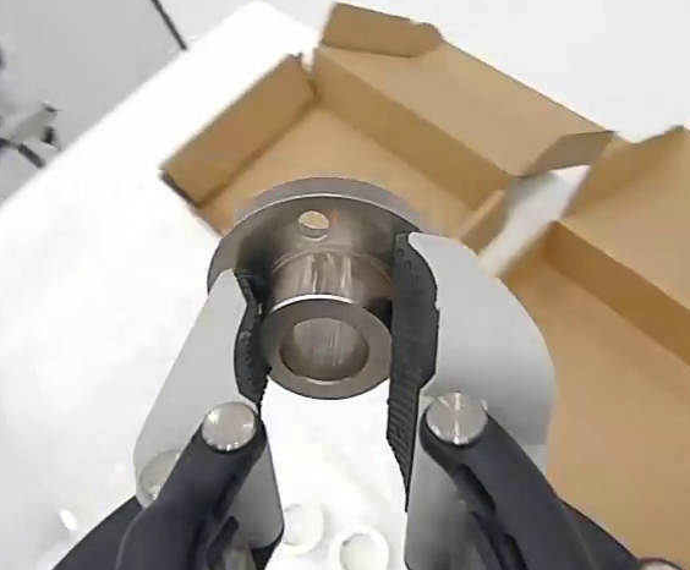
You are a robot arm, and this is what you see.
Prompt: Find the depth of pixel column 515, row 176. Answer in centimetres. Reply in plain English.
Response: Measured from the camera, pixel column 515, row 176 is 55.9 cm away.

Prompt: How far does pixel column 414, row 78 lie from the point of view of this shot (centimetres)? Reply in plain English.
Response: Seen from the camera, pixel column 414, row 78 lies at a depth of 71.6 cm.

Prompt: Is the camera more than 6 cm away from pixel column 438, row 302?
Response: yes

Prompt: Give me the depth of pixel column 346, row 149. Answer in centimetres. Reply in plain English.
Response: Looking through the camera, pixel column 346, row 149 is about 69.7 cm away.

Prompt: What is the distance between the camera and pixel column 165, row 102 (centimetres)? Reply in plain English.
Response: Pixel column 165, row 102 lies at roughly 80.8 cm from the camera.

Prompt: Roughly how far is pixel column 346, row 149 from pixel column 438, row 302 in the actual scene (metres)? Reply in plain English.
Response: A straight line from pixel column 346, row 149 to pixel column 438, row 302 would be 0.613 m long.

